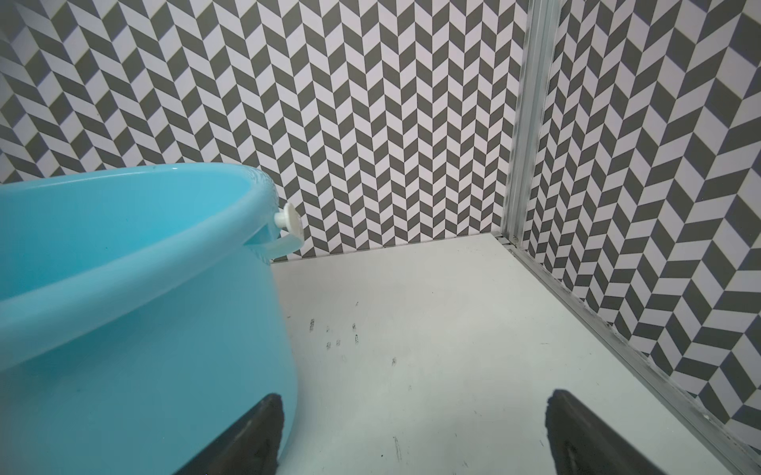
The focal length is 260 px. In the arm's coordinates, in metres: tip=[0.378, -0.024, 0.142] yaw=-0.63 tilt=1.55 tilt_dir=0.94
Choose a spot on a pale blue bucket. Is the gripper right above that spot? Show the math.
Pale blue bucket: pixel (144, 339)
Where the gripper would land: below the image
Offset right in the image ≈ -0.089 m
Offset up in the image ≈ 0.005 m
Image right, in the arm's axes = (cos(yaw), sin(yaw)) = (cos(-0.63), sin(-0.63)) = (0.808, -0.589)
Image up, in the arm's axes = (-sin(yaw), cos(yaw)) = (0.589, 0.808)
Move = offset right * image right + offset up * image up = -0.089 * (0.808, -0.589) + 0.005 * (0.589, 0.808) = (-0.069, 0.056) m
New position = tip + move = (0.378, -0.024) + (-0.069, 0.056) = (0.309, 0.032) m
Distance to move = sqrt((-0.069)^2 + 0.056^2) = 0.089 m
Lined up (within 0.02 m)? 0.089 >= 0.02, so no
